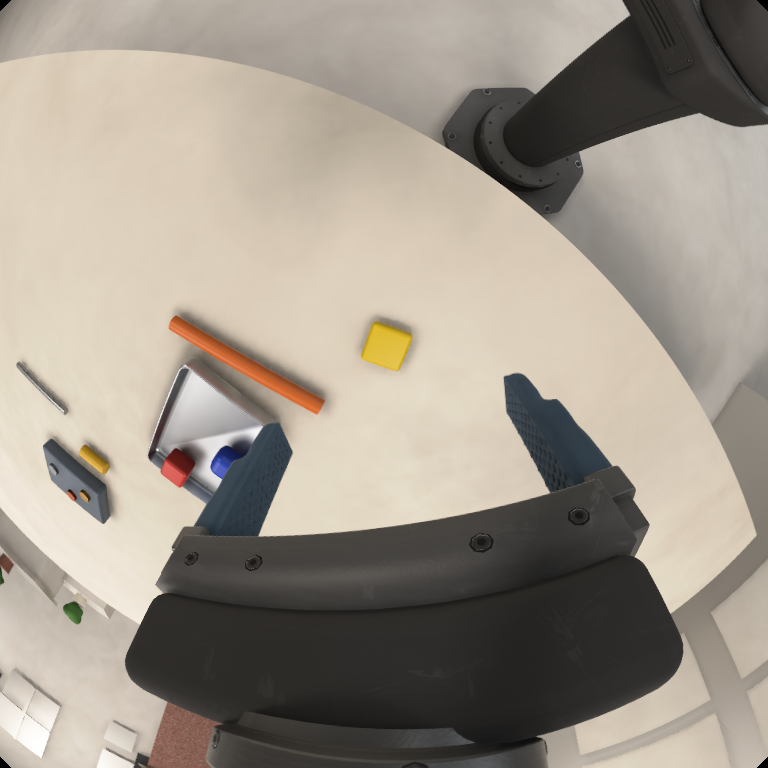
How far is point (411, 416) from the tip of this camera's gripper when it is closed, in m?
0.154

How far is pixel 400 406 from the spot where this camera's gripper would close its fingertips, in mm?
148

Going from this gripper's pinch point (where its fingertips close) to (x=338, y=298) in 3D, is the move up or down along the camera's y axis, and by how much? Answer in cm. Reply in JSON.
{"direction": "up", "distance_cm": 8.7}

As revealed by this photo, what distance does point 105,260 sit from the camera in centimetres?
24.1

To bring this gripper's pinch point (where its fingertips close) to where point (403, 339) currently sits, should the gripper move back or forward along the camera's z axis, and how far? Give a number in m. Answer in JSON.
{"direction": "forward", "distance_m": 0.110}

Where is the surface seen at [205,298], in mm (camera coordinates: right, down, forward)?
(-166, -79, 261)

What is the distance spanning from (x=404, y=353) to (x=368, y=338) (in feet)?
0.107

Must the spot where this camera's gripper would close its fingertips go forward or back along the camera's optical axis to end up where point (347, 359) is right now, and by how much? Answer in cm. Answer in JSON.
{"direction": "forward", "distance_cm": 13.0}

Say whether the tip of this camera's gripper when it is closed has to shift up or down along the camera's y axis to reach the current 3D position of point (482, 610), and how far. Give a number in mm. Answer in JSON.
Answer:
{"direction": "down", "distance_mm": 21}

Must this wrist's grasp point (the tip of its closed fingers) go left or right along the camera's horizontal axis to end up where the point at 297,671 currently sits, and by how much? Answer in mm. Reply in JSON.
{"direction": "left", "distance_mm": 18}

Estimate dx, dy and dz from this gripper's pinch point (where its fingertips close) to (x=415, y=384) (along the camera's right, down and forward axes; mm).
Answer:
(25, -16, 138)

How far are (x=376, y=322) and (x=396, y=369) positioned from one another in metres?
0.044

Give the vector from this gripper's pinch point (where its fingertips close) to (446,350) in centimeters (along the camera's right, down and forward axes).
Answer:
(5.1, -4.5, 12.3)

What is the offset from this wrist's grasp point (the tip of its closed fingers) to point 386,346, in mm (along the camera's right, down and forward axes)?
(-1, -47, 113)

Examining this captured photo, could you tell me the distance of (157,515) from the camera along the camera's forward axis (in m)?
0.407

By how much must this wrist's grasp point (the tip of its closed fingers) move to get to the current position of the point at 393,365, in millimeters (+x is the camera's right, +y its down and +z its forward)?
(5, -32, 120)

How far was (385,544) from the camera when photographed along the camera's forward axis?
0.201 ft

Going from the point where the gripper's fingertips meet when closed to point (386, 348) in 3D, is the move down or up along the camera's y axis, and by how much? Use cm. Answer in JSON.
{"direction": "up", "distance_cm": 4.6}

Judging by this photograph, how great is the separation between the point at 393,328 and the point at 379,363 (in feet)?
0.106

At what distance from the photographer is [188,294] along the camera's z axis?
10.21 inches
